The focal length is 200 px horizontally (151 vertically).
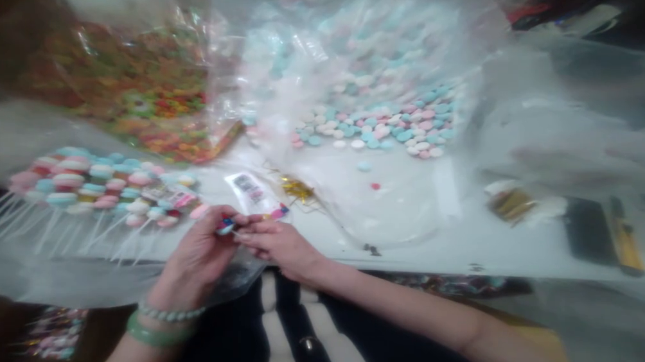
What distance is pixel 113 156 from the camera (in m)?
0.313

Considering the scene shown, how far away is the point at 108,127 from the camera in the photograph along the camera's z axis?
0.328 m

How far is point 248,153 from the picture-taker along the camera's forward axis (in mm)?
408

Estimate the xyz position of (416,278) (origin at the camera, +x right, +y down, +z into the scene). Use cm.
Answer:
(25.4, 36.1, 63.9)

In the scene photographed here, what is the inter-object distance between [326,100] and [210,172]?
0.319 m

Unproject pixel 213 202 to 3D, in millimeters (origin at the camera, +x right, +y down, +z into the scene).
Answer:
(-204, 54, 352)

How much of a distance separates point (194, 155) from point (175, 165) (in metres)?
0.048

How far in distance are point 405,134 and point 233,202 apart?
0.429 m

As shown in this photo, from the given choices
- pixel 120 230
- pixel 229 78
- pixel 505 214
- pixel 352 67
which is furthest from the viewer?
pixel 505 214

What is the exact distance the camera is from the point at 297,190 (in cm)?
39.6

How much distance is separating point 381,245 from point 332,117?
35.8 cm

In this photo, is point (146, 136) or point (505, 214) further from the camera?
point (505, 214)

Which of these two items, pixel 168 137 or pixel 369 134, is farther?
pixel 369 134

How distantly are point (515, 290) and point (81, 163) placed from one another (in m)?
1.120

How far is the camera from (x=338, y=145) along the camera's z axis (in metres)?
0.469

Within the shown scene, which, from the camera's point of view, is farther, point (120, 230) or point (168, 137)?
point (168, 137)

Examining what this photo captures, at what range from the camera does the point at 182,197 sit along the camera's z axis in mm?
231

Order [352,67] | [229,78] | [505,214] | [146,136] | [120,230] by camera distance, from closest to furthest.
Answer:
1. [120,230]
2. [146,136]
3. [229,78]
4. [352,67]
5. [505,214]

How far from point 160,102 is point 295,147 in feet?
1.072

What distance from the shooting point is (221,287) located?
26.6 cm

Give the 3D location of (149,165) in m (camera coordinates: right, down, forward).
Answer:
(-0.328, -0.039, 0.332)

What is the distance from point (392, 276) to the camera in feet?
2.060

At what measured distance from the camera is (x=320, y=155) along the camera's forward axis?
443 millimetres
